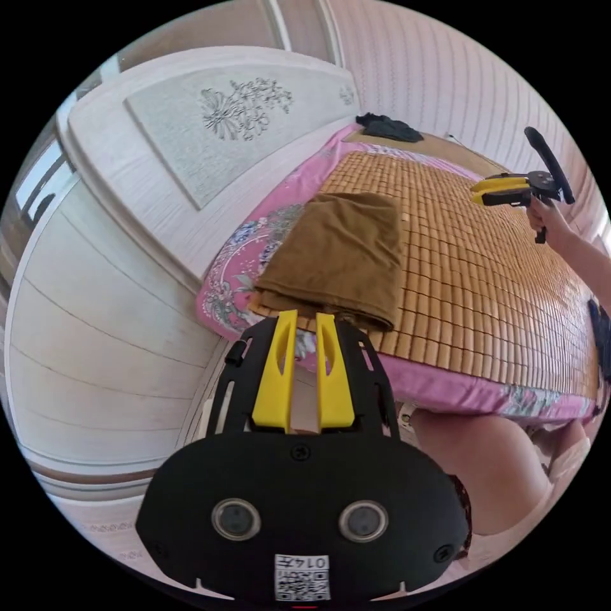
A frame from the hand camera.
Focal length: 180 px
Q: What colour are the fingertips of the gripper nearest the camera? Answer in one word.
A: Yellow
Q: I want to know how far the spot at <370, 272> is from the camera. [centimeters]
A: Around 34 cm
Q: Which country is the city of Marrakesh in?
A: Marrakesh is in Morocco.
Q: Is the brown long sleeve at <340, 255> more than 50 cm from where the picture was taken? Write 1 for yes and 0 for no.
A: 0
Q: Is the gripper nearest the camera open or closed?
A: Slightly open
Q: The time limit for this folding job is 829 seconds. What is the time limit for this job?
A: The time limit is 829 seconds.
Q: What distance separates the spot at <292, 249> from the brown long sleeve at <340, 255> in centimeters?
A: Around 11 cm
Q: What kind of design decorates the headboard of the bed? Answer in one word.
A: Floral
